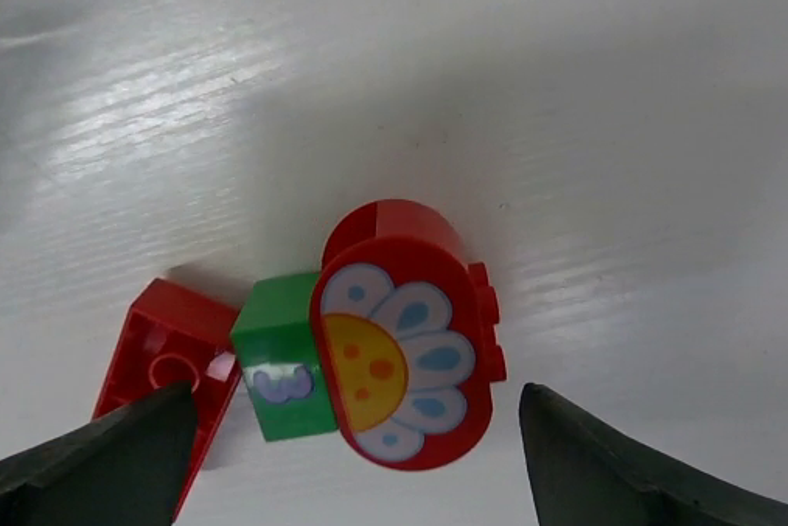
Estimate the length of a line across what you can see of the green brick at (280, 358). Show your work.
Real span ≈ 4.2 cm
Edge pixels: (271, 279), (290, 438)
Span in the image = sqrt((290 - 271)^2 + (438 - 279)^2) = 160 px
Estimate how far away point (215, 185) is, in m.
0.157
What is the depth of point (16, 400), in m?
0.186
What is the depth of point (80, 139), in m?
0.152
